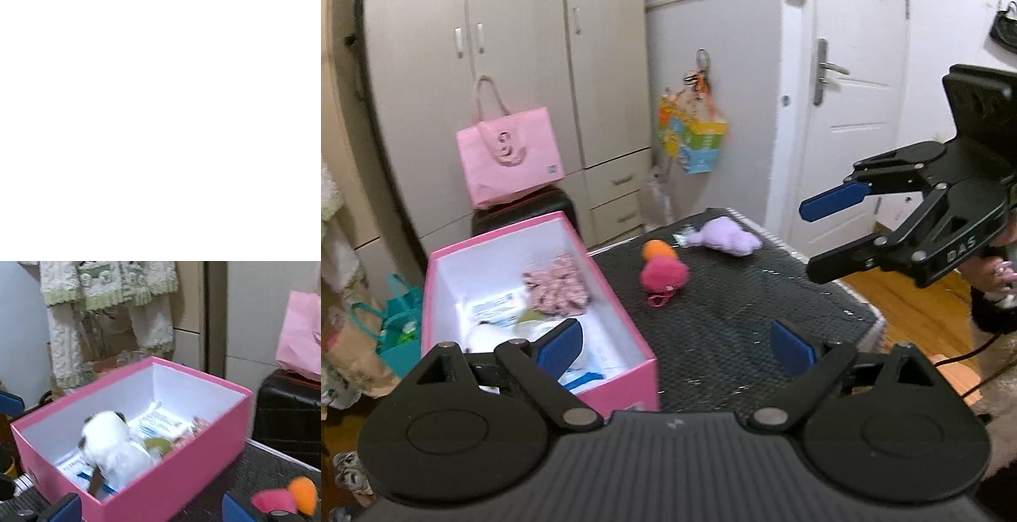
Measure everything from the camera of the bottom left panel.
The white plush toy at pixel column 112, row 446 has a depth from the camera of 0.428m.
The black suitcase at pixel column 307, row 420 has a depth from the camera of 0.946m.
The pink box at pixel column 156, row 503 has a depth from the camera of 0.351m.
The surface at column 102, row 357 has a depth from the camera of 1.770m.
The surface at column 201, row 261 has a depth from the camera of 1.291m.
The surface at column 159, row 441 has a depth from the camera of 0.480m.
